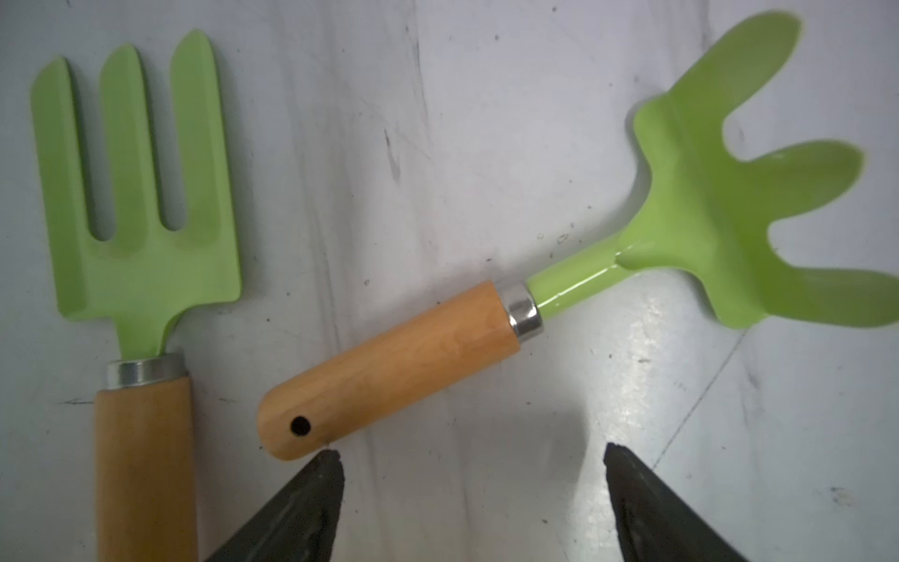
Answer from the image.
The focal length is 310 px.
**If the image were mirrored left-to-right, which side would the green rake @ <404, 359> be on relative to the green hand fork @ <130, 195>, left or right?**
Left.

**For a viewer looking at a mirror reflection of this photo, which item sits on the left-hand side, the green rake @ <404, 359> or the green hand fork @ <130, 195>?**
The green rake.

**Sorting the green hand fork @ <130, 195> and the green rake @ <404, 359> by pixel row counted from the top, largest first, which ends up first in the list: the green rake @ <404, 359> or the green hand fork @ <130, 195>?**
The green rake.

